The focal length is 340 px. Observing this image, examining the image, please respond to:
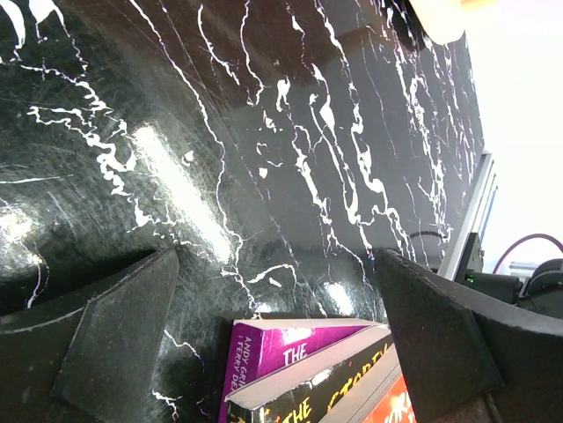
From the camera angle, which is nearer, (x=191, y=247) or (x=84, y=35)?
(x=84, y=35)

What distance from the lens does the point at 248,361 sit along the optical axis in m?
0.164

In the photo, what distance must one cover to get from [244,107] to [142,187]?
7.4cm

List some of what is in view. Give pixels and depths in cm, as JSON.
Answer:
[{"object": "black cover", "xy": [309, 401], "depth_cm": 15.9}]

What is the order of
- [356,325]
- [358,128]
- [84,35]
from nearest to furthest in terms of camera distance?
[84,35] → [356,325] → [358,128]

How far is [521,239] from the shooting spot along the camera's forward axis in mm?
725

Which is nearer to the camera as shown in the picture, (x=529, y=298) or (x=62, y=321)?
(x=62, y=321)

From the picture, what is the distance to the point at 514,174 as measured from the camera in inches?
25.64

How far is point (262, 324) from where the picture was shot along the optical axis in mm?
178

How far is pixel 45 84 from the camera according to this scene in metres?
0.118

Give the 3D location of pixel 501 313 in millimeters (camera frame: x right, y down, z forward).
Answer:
(52, 23, 81)

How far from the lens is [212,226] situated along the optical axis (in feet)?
0.560

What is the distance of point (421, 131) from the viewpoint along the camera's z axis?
0.380 metres

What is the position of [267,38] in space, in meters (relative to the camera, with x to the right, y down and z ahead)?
(-0.009, -0.104, 0.201)

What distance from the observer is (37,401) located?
0.066 meters

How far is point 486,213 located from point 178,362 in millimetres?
609

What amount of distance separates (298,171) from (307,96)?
5.2 centimetres

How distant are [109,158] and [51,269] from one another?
4.6 cm
